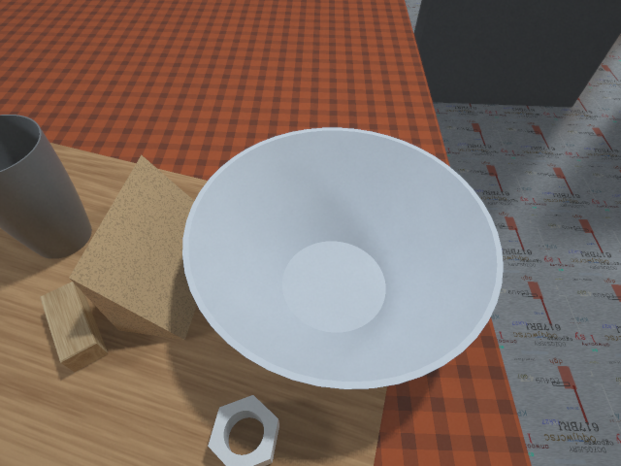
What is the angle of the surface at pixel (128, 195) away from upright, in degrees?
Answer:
33
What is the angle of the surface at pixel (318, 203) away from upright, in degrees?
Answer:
37
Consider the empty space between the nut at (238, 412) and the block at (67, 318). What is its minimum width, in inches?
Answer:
3.9
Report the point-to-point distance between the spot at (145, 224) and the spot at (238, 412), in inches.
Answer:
5.8
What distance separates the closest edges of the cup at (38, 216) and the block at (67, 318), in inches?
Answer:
1.7
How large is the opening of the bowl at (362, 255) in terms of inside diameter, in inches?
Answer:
8.0
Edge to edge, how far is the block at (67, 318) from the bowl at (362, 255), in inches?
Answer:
3.7
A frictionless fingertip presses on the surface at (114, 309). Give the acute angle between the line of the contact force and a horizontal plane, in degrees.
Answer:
0
